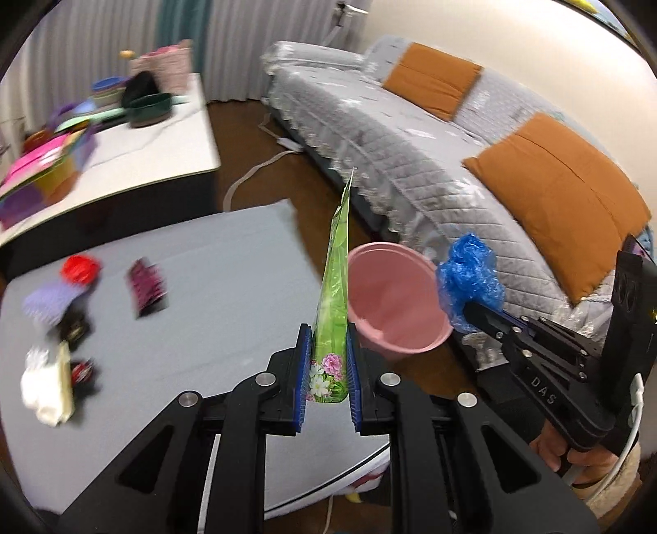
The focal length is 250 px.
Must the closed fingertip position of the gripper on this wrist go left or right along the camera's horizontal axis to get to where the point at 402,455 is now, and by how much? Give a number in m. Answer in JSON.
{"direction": "right", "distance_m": 0.017}

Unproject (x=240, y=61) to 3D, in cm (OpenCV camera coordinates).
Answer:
(-71.2, -165.7, 143.5)

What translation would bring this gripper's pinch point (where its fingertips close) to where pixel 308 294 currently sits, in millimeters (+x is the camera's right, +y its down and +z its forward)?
(-30, 4, 245)

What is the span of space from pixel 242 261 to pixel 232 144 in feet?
3.723

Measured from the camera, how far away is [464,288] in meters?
0.159

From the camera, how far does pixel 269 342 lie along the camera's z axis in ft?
1.032

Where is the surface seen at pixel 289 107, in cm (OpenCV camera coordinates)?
(-22.0, -89.1, 118.5)

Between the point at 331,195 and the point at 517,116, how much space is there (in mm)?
987

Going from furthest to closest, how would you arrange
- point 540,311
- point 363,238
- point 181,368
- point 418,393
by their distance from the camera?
point 363,238, point 540,311, point 181,368, point 418,393

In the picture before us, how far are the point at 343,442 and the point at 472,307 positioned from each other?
0.721 feet

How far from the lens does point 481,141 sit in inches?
35.95

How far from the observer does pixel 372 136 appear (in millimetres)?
741

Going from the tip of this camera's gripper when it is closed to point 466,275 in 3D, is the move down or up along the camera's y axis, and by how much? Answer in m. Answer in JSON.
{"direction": "up", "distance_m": 0.029}

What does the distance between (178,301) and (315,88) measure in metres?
1.068

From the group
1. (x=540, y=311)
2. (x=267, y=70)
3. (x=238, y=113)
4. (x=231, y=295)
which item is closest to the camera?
(x=231, y=295)

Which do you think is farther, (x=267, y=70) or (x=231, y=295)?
(x=267, y=70)

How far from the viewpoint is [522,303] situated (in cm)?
45.1

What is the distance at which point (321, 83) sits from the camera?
96.4 centimetres

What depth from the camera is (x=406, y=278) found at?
57.5cm

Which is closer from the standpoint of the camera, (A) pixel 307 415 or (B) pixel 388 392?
(B) pixel 388 392

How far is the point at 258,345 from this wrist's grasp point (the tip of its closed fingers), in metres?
0.210

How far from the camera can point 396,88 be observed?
113.7 cm

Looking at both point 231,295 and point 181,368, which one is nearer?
point 181,368

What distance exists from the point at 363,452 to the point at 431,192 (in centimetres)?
60.8

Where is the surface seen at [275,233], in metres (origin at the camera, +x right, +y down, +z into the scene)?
(-0.094, -0.062, 0.436)

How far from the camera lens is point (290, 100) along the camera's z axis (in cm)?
115.1

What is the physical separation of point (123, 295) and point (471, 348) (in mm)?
813
